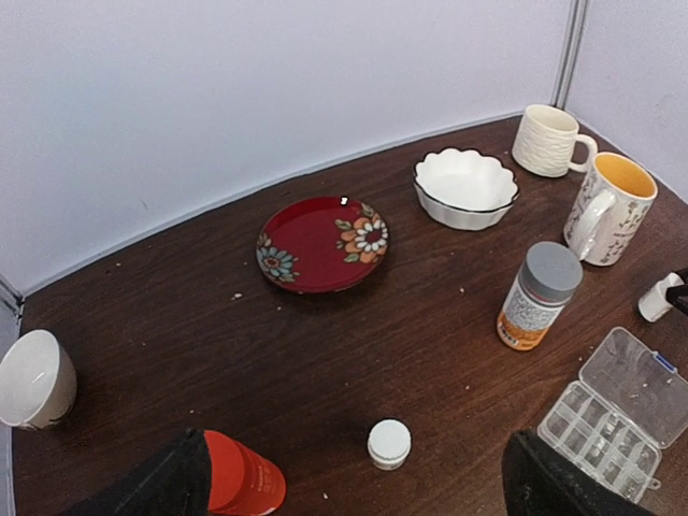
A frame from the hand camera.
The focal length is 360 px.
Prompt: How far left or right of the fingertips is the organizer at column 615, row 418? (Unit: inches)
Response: right 9.6 inches

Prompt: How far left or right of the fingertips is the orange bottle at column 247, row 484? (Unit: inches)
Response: left 2.6 inches

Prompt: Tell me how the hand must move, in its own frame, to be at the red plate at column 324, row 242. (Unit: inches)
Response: left 1.6 inches, then down 2.5 inches, then forward 13.6 inches

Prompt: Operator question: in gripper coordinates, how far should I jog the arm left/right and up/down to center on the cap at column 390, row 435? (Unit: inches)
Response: right 0.9 inches, then down 4.7 inches

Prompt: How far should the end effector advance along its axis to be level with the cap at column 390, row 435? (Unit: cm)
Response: 10.6 centimeters

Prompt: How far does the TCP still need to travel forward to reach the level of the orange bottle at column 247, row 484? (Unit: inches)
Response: 2.1 inches

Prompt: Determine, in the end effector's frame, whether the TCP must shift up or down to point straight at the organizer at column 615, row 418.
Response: down

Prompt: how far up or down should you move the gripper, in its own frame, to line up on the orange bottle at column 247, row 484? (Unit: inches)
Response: down 4.3 inches

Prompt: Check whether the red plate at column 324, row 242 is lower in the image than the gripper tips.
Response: no

